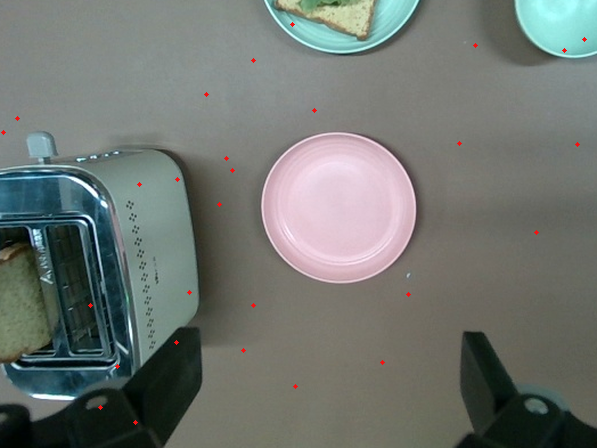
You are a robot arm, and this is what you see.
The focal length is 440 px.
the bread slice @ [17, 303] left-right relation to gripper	left
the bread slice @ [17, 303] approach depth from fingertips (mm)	259
